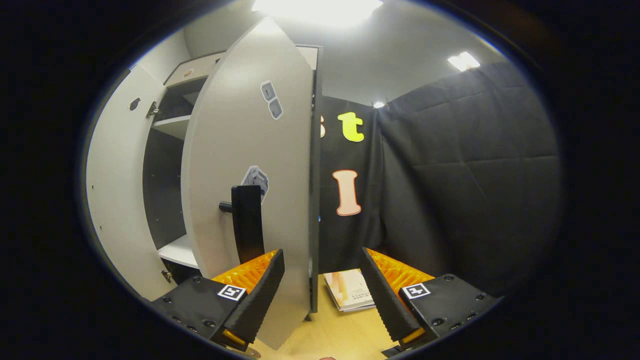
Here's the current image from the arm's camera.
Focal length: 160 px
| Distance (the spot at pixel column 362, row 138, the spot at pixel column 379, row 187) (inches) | 16.5 |
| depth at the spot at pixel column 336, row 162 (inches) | 38.3 |
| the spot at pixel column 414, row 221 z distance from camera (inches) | 31.4 |
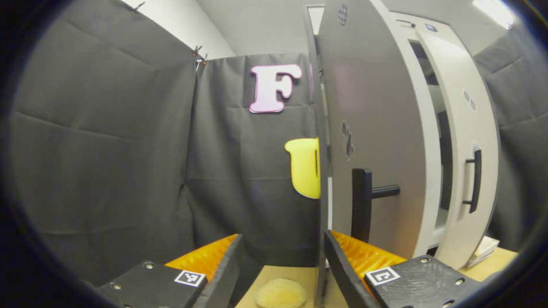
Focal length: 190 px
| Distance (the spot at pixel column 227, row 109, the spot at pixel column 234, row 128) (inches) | 5.5 |
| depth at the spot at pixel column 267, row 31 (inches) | 89.9 |
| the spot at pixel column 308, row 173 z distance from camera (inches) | 31.2 |
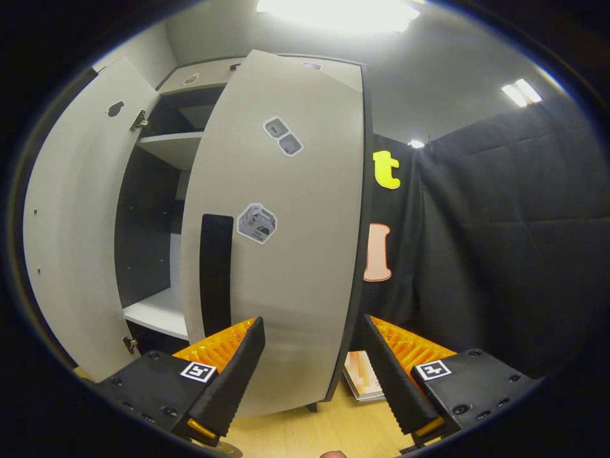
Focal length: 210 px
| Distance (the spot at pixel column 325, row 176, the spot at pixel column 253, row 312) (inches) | 10.6 |
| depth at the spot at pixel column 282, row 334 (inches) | 11.5 |
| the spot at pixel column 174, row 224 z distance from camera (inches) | 22.9 |
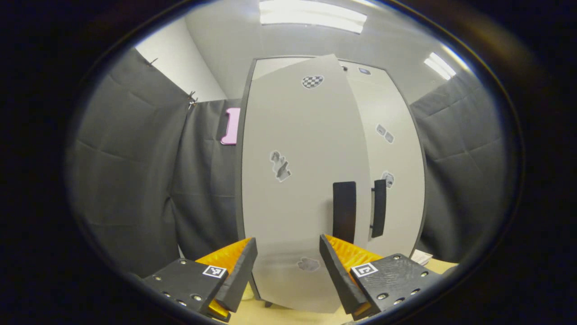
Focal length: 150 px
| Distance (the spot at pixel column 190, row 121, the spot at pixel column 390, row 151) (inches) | 48.7 |
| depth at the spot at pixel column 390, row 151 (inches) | 12.0 |
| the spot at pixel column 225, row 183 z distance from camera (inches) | 30.5 |
